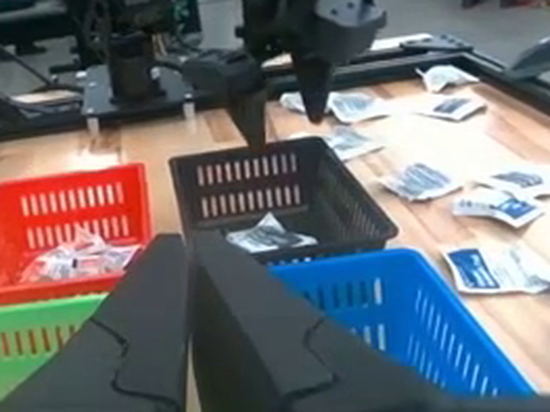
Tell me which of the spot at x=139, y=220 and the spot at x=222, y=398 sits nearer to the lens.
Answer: spot at x=222, y=398
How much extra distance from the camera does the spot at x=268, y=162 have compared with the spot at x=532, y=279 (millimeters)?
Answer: 72
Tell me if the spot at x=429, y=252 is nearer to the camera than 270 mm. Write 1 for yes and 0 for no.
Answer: 0
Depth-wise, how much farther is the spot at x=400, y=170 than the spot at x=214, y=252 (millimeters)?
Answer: 485
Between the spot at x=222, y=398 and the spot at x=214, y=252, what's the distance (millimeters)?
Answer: 20
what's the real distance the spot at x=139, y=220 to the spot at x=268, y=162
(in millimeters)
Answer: 105
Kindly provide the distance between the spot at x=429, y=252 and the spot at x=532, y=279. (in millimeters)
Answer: 60
